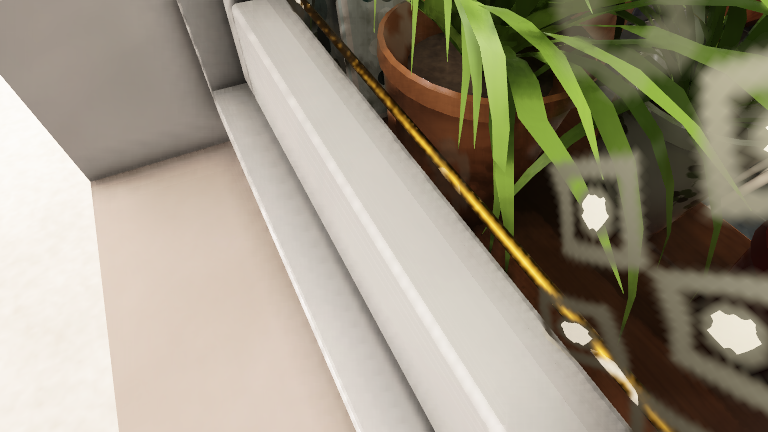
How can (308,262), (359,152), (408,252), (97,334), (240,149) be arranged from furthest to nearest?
(97,334)
(240,149)
(308,262)
(359,152)
(408,252)

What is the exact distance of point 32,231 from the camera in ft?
4.235

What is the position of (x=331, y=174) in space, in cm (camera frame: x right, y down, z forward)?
(-2.7, -2.2, 20.2)

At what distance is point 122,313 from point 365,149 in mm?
277

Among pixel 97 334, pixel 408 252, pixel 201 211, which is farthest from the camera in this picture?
pixel 97 334

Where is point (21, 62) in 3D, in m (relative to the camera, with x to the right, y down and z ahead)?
(-0.298, -0.126, 0.319)

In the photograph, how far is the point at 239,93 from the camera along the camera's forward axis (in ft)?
1.265

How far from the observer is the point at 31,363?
1.039m

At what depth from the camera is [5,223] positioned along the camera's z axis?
130.6 centimetres

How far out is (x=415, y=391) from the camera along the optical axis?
8.28 inches

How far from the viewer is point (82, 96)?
0.358 m

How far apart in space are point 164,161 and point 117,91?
9.3 centimetres

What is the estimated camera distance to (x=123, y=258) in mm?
366

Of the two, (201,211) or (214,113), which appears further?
(214,113)

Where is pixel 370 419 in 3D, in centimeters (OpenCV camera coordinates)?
(-0.7, 11.2, 21.3)

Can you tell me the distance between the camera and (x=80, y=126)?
1.234 ft

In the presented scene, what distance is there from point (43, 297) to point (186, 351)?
1201mm

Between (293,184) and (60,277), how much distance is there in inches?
50.85

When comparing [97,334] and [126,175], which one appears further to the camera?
[97,334]

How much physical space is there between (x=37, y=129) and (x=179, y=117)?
5.567ft

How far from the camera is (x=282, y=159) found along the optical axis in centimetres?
33.2

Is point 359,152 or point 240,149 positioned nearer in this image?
point 359,152

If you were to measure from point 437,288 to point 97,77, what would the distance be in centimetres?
37.7
